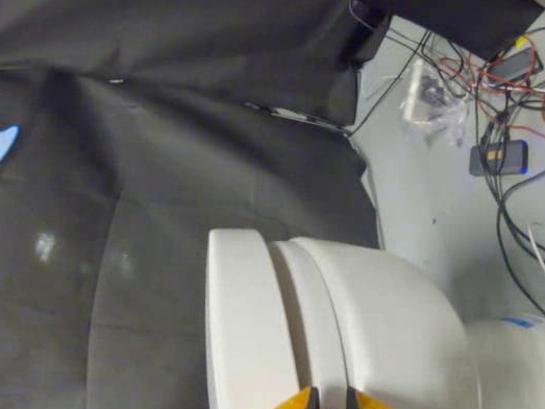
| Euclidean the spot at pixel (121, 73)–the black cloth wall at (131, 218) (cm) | 54.2 |
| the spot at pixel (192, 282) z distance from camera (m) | 0.685 |
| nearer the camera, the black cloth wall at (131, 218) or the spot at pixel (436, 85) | spot at pixel (436, 85) |
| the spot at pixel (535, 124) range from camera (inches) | 14.7 |
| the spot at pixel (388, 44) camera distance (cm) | 89.4 |
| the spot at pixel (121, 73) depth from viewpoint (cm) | 89.6 |
